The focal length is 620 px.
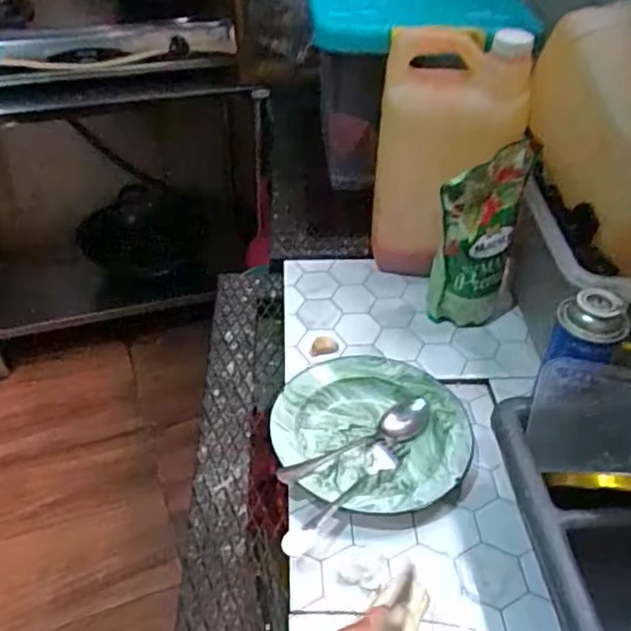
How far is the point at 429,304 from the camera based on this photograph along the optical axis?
841 millimetres

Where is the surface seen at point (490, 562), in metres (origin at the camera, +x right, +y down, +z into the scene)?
(0.166, 0.235, 0.591)

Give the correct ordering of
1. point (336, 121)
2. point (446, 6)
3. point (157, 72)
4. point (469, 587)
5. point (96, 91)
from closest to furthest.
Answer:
point (469, 587), point (336, 121), point (446, 6), point (96, 91), point (157, 72)

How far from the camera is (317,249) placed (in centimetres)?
97.3

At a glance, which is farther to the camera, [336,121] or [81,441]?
[81,441]

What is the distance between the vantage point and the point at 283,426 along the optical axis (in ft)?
2.216

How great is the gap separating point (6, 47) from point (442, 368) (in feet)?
4.095

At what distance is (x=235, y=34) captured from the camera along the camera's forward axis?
5.268ft

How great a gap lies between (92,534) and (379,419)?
1.001 m

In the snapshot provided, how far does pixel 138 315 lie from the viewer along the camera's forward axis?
6.054ft

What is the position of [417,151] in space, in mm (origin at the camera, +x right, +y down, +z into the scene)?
(136, -219, 829)

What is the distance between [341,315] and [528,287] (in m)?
0.264

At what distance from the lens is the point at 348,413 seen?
0.724 metres

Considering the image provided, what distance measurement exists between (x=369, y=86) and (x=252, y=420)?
528 mm

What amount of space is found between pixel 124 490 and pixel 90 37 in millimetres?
1075

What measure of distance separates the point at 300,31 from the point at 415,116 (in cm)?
89.3

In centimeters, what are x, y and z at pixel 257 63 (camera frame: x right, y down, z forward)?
(-15.1, -66.1, 163.1)

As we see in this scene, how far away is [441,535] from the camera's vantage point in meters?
0.612

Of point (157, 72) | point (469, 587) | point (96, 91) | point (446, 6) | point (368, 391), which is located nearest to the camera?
point (469, 587)

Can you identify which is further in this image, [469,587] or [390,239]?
[390,239]

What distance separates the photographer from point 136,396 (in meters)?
1.730

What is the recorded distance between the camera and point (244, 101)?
1539mm

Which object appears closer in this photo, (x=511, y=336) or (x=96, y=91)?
(x=511, y=336)
